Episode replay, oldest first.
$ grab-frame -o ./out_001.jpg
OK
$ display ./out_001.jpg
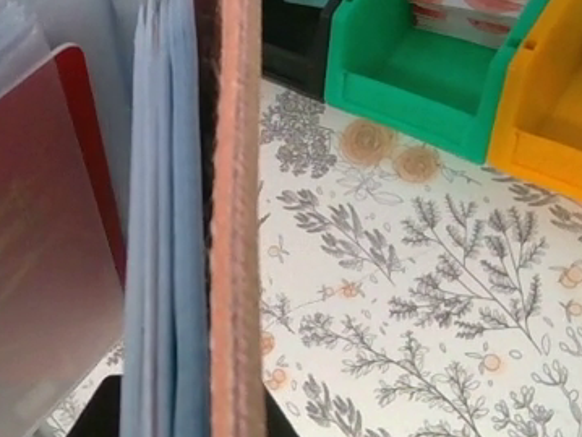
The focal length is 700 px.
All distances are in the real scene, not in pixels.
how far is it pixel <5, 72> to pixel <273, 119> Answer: 48.2 cm
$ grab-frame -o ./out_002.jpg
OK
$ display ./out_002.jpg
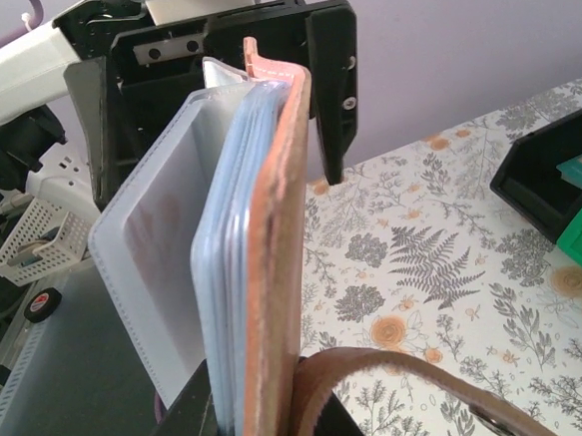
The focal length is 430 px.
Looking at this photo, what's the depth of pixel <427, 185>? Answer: 66.0 cm
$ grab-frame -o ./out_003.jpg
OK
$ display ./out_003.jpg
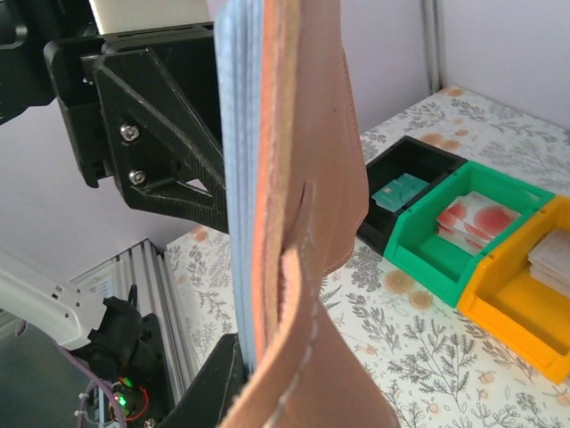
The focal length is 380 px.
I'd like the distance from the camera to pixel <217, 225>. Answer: 14.1 cm
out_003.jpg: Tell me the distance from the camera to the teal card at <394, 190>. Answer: 65.3 cm
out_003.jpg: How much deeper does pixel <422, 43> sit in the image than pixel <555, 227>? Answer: 32.8 cm
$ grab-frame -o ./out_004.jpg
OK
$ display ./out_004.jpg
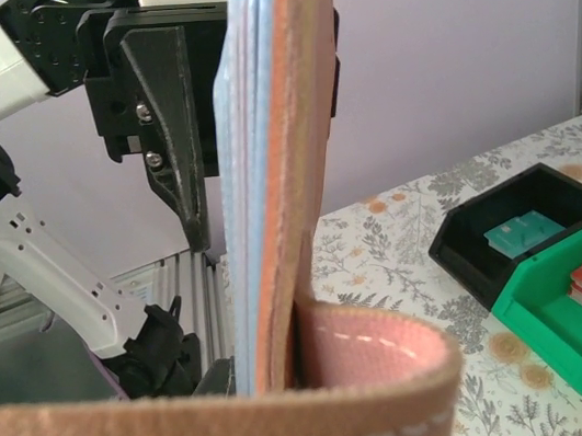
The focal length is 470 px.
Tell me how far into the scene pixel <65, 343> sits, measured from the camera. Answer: 76.4 cm
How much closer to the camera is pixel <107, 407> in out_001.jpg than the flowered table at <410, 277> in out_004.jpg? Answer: 57.5 cm
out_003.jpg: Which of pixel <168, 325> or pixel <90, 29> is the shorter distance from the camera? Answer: pixel <90, 29>
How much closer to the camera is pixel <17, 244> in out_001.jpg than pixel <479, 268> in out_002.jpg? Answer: 42.7 cm
